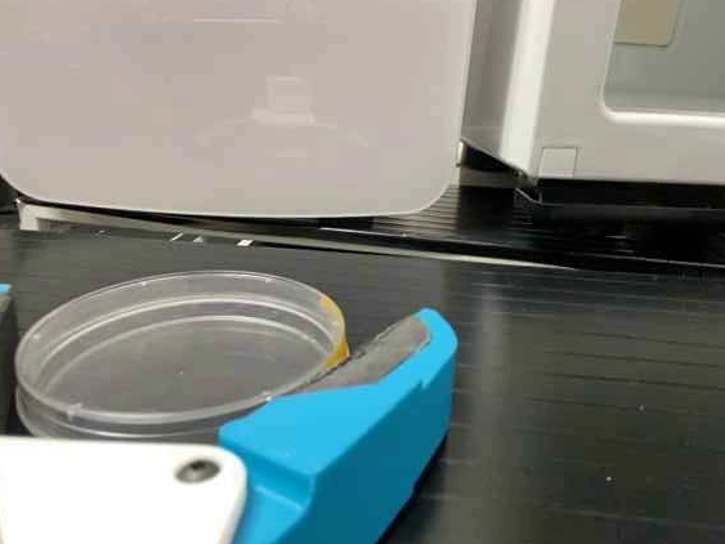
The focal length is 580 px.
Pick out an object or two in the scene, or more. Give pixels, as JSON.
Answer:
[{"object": "dish", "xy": [179, 348]}]

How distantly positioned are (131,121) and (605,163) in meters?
0.258

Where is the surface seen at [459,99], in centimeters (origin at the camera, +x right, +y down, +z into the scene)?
(5.4, -9.6, 32.3)

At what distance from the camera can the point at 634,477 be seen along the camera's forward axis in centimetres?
15.5

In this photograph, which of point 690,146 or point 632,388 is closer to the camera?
point 632,388

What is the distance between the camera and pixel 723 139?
0.299 m

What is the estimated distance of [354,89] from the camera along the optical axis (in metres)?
0.319

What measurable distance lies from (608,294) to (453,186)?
18.9 cm

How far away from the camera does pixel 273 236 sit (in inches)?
14.01

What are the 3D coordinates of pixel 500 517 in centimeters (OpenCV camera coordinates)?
(3.4, 6.0, 14.1)

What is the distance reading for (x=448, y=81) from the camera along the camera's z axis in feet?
1.044

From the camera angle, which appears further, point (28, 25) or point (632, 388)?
point (28, 25)

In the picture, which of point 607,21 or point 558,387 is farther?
point 607,21

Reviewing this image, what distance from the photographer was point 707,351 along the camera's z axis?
21.6 cm

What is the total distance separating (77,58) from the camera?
1.027 ft

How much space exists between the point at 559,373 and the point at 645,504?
0.191ft

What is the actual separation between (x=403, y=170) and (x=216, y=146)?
0.353 feet

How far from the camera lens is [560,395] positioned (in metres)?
0.188
